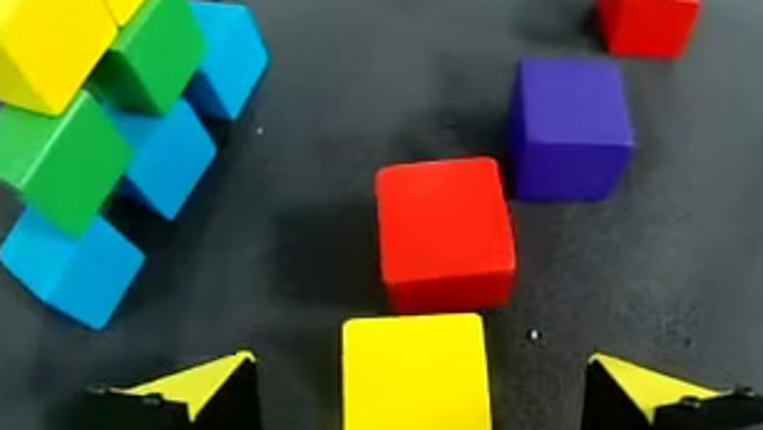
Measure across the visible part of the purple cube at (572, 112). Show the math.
Actual size ≈ 4.1 cm
Endpoints: (572, 60), (572, 200)
Size in pixels = 200 - 60 = 140 px
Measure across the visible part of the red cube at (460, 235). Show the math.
Actual size ≈ 3.0 cm
Endpoints: (381, 243), (509, 231)
Size in pixels = √((509 - 381)² + (243 - 231)²) = 129 px
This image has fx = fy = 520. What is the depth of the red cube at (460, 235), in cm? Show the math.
Distance = focal length × actual size / size in pixels = 520 × 3.0 / 129 = 12.1 cm
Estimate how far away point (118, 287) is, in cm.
13.9
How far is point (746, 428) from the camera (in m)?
0.065
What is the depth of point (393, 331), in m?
0.109
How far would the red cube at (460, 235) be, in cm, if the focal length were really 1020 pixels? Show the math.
Distance = focal length × actual size / size in pixels = 1020 × 3.0 / 129 = 23.7 cm
